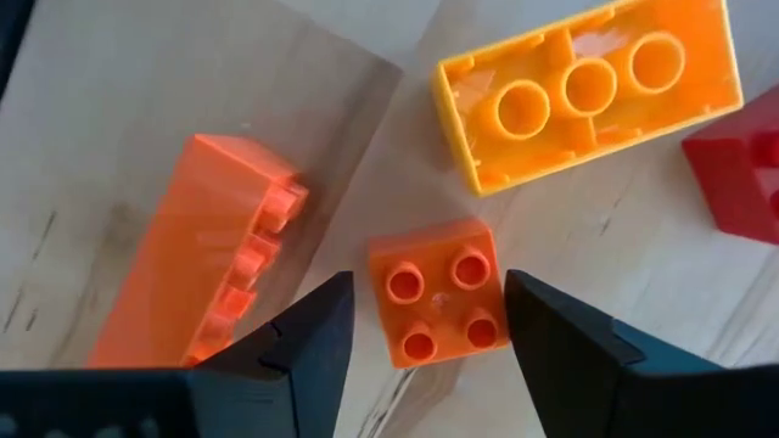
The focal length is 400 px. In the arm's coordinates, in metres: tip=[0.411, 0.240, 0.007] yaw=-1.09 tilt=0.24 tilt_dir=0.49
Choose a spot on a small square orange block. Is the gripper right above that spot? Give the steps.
Small square orange block: pixel (440, 303)
Spot straight below the gripper: (434, 288)
Offset right in the picture ~ 0.000 m
Offset up in the picture ~ -0.001 m
Picture right, in the arm's axes = (cos(yaw), sin(yaw)) = (cos(-1.09), sin(-1.09)) = (0.462, -0.887)
Picture up, in the arm's axes = (-sin(yaw), cos(yaw)) = (0.887, 0.462)
Move = offset right * picture right + offset up * picture up = 0.000 * (0.462, -0.887) + (-0.001) * (0.887, 0.462) = (-0.001, 0.000) m
New position = tip + move = (0.411, 0.240) + (-0.001, 0.000) = (0.410, 0.240) m
Distance to move = sqrt((-0.001)**2 + 0.000**2) = 0.001 m
Lined up (within 0.02 m)? 0.001 < 0.02, so yes
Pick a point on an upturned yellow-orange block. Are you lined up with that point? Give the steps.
Upturned yellow-orange block: pixel (589, 90)
Spot straight below the gripper: (434, 288)
Offset right in the picture ~ 0.034 m
Offset up in the picture ~ 0.050 m
Picture right, in the arm's axes = (cos(yaw), sin(yaw)) = (cos(-1.09), sin(-1.09)) = (0.462, -0.887)
Picture up, in the arm's axes = (-sin(yaw), cos(yaw)) = (0.887, 0.462)
Move = offset right * picture right + offset up * picture up = 0.034 * (0.462, -0.887) + 0.050 * (0.887, 0.462) = (0.060, -0.007) m
New position = tip + move = (0.411, 0.240) + (0.060, -0.007) = (0.471, 0.233) m
Distance to move = sqrt(0.060**2 + (-0.007)**2) = 0.060 m
Lined up (within 0.02 m)? 0.060 >= 0.02, so no
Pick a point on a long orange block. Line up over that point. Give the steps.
Long orange block: pixel (200, 254)
Spot straight below the gripper: (434, 288)
Offset right in the picture ~ -0.051 m
Offset up in the picture ~ 0.014 m
Picture right, in the arm's axes = (cos(yaw), sin(yaw)) = (cos(-1.09), sin(-1.09)) = (0.462, -0.887)
Picture up, in the arm's axes = (-sin(yaw), cos(yaw)) = (0.887, 0.462)
Move = offset right * picture right + offset up * picture up = -0.051 * (0.462, -0.887) + 0.014 * (0.887, 0.462) = (-0.011, 0.052) m
New position = tip + move = (0.411, 0.240) + (-0.011, 0.052) = (0.400, 0.292) m
Distance to move = sqrt((-0.011)**2 + 0.052**2) = 0.053 m
Already lined up (within 0.02 m)? 0.053 >= 0.02, so no
